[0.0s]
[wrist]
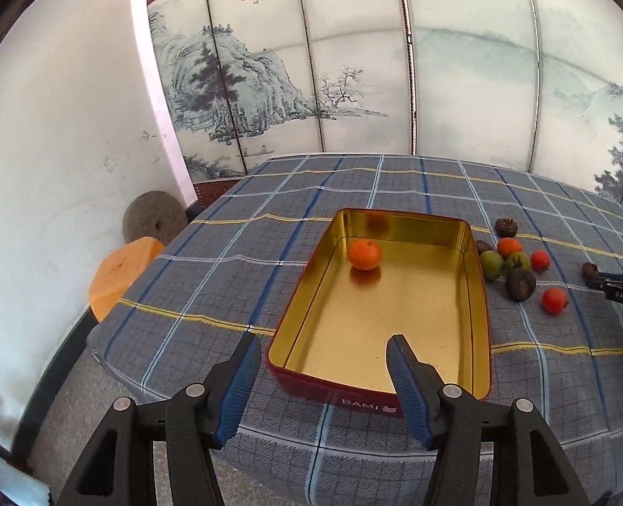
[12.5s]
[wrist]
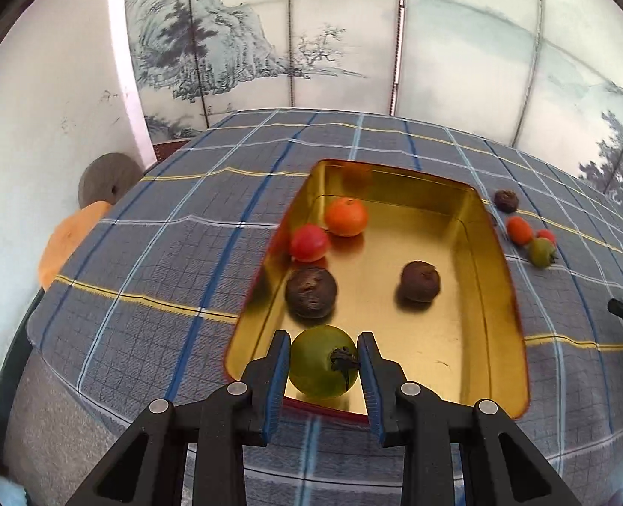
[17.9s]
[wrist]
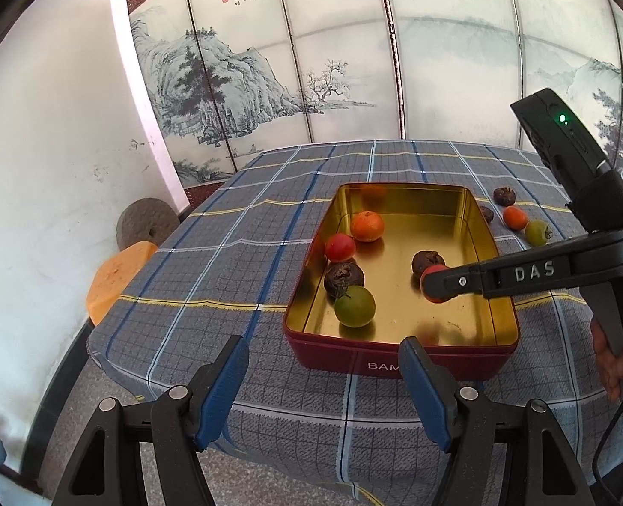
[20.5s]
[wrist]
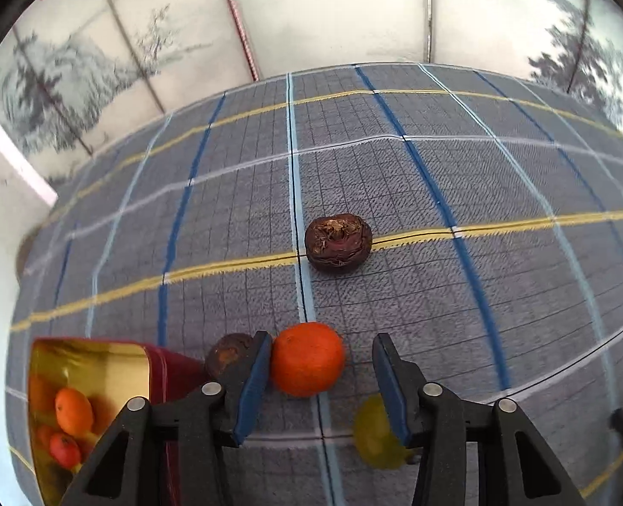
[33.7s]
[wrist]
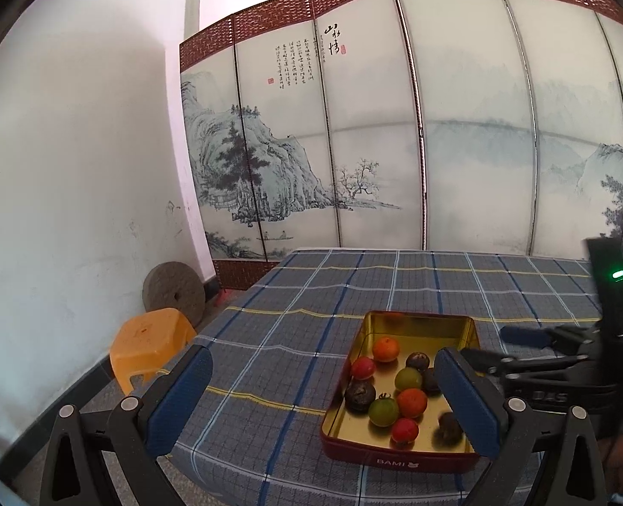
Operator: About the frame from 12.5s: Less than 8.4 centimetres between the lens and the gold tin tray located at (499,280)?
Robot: no
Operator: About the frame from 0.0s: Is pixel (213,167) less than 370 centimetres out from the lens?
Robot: yes
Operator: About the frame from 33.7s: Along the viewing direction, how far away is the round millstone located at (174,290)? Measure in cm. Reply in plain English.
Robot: Around 153.1 centimetres.
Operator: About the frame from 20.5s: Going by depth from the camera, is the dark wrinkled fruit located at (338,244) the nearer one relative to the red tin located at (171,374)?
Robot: no
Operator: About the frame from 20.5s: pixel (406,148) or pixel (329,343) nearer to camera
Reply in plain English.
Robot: Pretty sure it's pixel (329,343).
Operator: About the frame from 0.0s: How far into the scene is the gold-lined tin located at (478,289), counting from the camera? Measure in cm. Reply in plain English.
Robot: About 22.3 centimetres.
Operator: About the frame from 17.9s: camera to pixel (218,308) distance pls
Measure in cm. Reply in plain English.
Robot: Close to 27.9 centimetres.
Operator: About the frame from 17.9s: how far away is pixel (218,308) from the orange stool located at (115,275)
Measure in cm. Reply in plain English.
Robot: The distance is about 70.4 centimetres.
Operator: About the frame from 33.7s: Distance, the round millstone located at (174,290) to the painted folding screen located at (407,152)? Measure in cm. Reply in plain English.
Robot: Best guess: 153.7 centimetres.
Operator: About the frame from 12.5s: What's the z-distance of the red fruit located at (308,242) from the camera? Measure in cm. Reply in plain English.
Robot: I'd estimate 21.6 centimetres.
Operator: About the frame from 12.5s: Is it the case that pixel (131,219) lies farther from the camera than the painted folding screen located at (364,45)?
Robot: no
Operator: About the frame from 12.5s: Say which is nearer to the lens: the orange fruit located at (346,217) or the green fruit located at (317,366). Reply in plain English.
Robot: The green fruit, it seems.
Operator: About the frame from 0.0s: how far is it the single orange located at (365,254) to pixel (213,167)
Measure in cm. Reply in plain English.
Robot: Close to 153.4 centimetres.
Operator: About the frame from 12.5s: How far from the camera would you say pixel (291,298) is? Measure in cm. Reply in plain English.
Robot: Its depth is about 18.4 centimetres.
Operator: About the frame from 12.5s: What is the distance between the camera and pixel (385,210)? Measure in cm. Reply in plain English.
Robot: I'd estimate 28.2 centimetres.
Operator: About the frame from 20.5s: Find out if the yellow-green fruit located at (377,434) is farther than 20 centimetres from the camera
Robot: no
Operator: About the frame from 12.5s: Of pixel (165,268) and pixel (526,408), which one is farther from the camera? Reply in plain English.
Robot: Pixel (165,268) is the more distant one.
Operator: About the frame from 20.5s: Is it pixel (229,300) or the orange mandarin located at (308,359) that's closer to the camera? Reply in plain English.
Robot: The orange mandarin located at (308,359) sits closer.
